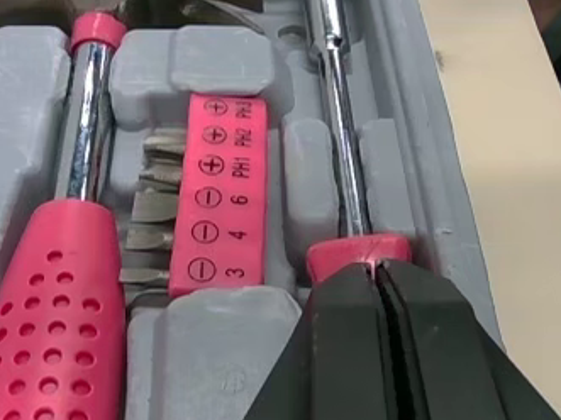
Prompt: Who's farther from the camera here, the spot at pixel 363,366 or the spot at pixel 529,44? Tell me briefly.
Response: The spot at pixel 529,44 is further.

Prompt: As seen in the photo, which lies farther from the camera: the spot at pixel 556,195 or the spot at pixel 443,334? Tell me briefly.
Response: Probably the spot at pixel 556,195.

Prompt: Tell me how far into the scene the spot at pixel 80,205 sits, measured from the camera. In millimetres, please. Tell me briefly.
Response: That's 114 millimeters.

Prompt: Is the spot at pixel 305,278 less than 61 millimeters away from where the picture was taken? Return a boolean.
Response: False

